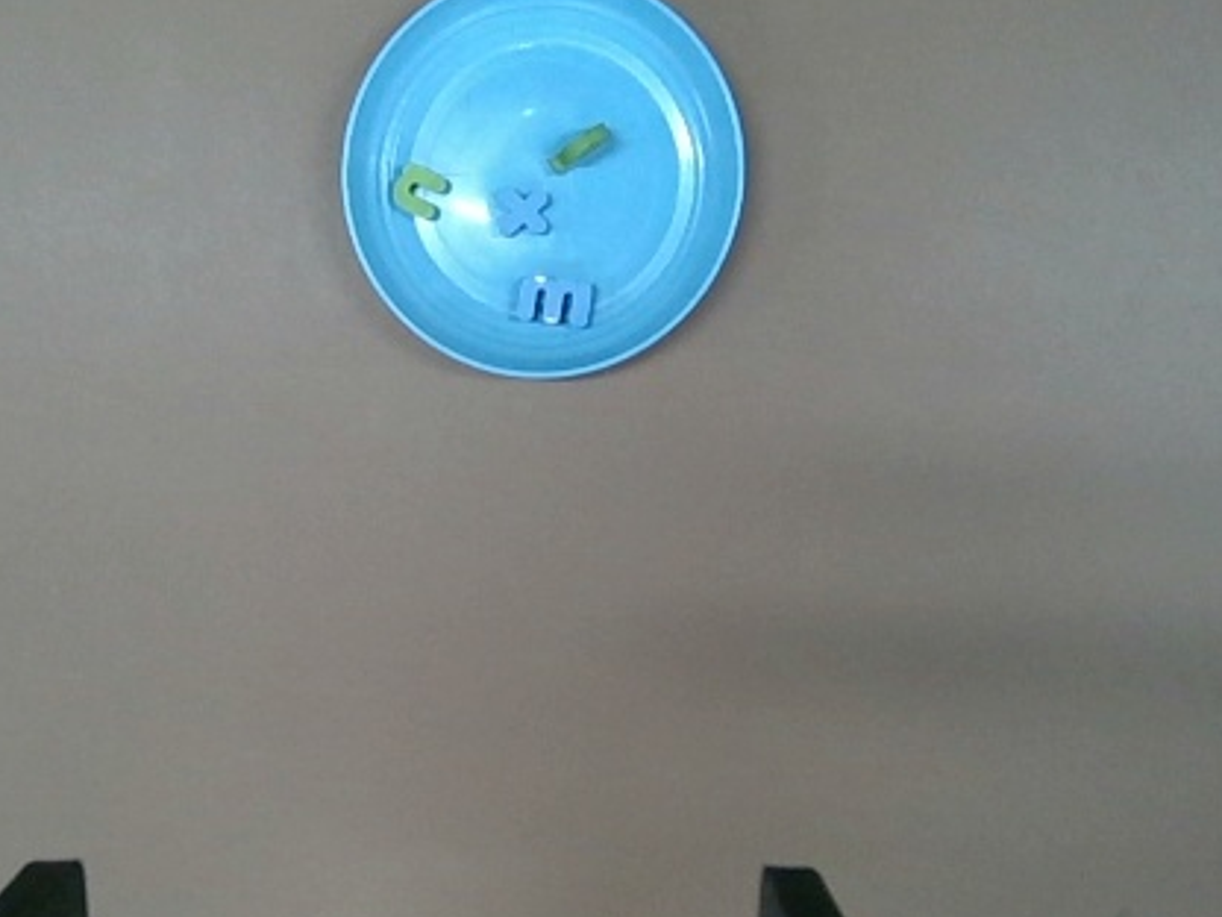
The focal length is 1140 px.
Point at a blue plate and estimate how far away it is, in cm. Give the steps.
Pixel: (547, 148)
Edges: (345, 171), (744, 171)
Span in pixels = 744 − 345 = 399 px
True span ≈ 19.7 cm
Depth = focal length × true span / span in pixels = 1140 × 19.7 / 399 = 56.3 cm
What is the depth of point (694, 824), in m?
0.631
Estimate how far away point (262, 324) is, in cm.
60.4
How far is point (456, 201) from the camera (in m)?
0.585
